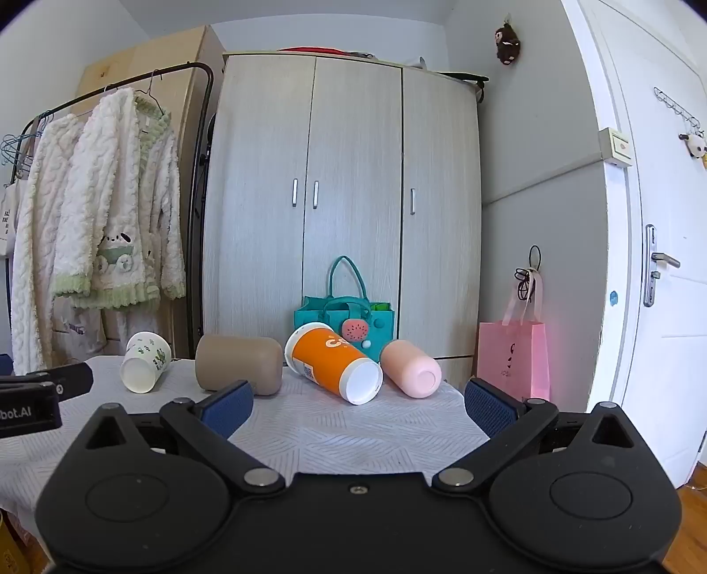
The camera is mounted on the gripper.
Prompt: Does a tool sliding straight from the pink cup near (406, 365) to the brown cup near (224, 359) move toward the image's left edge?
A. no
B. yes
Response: B

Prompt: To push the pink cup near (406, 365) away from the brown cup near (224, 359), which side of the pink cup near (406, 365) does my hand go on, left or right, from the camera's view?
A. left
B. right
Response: A

